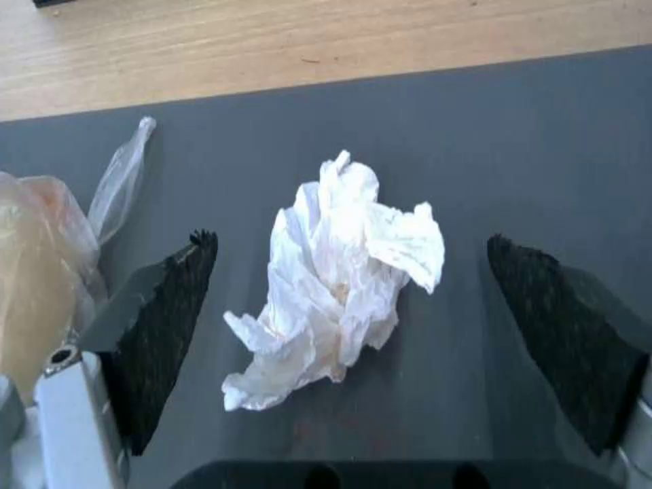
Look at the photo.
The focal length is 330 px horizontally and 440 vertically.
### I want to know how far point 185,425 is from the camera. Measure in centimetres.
11.1cm

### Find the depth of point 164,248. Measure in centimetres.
14.8cm

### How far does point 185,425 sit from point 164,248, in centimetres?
6.3cm

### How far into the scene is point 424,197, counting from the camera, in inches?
5.6in

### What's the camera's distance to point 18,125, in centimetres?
21.8cm

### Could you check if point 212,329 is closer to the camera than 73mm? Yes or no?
no

